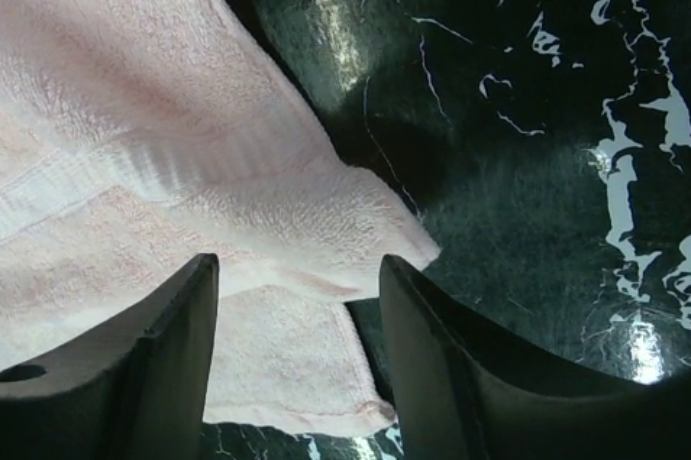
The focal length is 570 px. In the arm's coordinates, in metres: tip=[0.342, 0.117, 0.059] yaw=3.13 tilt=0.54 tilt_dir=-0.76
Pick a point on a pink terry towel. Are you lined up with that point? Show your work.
Pink terry towel: pixel (64, 123)
Going straight down, the gripper lands at: (329, 226)
Offset right in the picture ≈ -0.089 m
Offset up in the picture ≈ 0.021 m
Picture right, in the arm's axes = (cos(yaw), sin(yaw)) = (cos(3.13), sin(3.13)) = (-1.000, 0.012)
Picture up, in the arm's axes = (-sin(yaw), cos(yaw)) = (-0.012, -1.000)
Move = offset right × picture right + offset up × picture up = -0.089 × (-1.000, 0.012) + 0.021 × (-0.012, -1.000) = (0.089, -0.022) m
New position = tip + move = (0.342, 0.117) + (0.089, -0.022) = (0.431, 0.095) m
Distance to move = √(0.089² + (-0.022)²) = 0.092 m
Lined up (within 0.02 m)? 0.092 ≥ 0.02, so no
